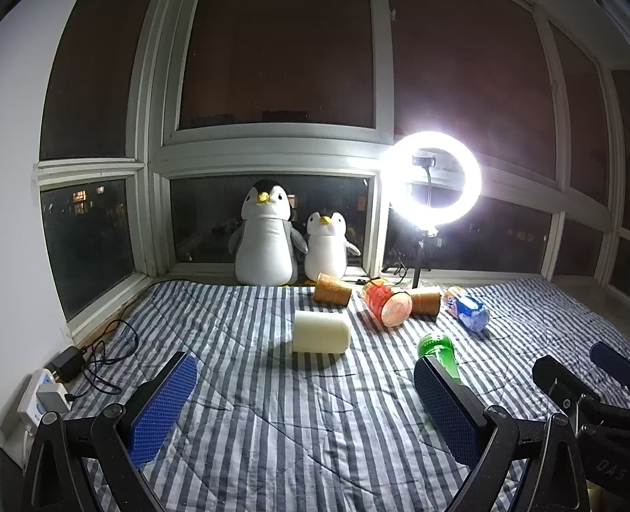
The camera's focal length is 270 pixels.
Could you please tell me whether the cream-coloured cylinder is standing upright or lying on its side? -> Lying on its side
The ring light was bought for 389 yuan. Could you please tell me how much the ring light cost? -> 389 yuan
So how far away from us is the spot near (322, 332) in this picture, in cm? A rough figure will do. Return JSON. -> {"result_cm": 43}
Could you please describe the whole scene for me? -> A striped cloth covers a surface beside large white-framed windows, and it is dark outside. Two penguin plush toys sit by the glass near a bright ring light, with several cylindrical and colourful items lying in front of them. Black gripper parts with blue pads are visible along the lower part of the photo.
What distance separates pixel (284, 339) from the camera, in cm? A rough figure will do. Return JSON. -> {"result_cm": 49}
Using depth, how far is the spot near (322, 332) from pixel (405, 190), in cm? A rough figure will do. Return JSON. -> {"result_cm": 52}
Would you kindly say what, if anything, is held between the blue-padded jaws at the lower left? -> Nothing
